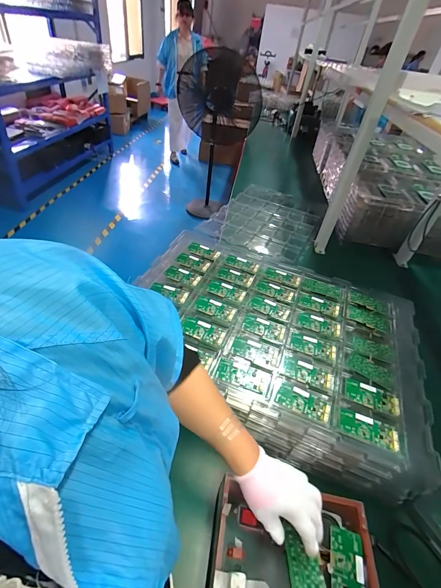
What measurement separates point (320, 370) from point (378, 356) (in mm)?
150

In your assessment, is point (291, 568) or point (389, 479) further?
point (389, 479)

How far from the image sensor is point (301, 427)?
0.50m

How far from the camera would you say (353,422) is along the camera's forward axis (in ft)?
1.70

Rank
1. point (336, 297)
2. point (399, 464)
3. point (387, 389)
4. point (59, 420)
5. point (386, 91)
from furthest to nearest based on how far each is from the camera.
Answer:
point (386, 91) > point (336, 297) > point (387, 389) > point (399, 464) > point (59, 420)

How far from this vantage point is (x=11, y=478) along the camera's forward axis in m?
0.14

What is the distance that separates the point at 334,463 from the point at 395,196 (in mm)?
1150

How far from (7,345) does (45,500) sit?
85mm

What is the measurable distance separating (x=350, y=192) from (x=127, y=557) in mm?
1384

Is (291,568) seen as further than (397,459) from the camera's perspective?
No

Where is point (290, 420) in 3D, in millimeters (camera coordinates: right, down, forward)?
(121, 220, 510)

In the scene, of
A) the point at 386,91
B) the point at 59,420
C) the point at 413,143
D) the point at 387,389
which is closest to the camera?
the point at 59,420

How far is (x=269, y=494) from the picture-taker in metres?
0.40

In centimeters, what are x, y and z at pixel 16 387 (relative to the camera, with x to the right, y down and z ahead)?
(-11.3, 5.2, 15.6)

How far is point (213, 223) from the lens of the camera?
4.241ft

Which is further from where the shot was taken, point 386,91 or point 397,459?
point 386,91

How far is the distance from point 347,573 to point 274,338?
37.6cm

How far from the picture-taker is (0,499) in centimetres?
13.8

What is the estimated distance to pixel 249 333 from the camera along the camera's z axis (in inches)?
25.19

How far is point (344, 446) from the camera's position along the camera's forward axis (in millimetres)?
490

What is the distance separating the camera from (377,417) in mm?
526

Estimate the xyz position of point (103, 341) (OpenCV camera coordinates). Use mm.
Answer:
(-90, 36, 219)

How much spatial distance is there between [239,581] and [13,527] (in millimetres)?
376
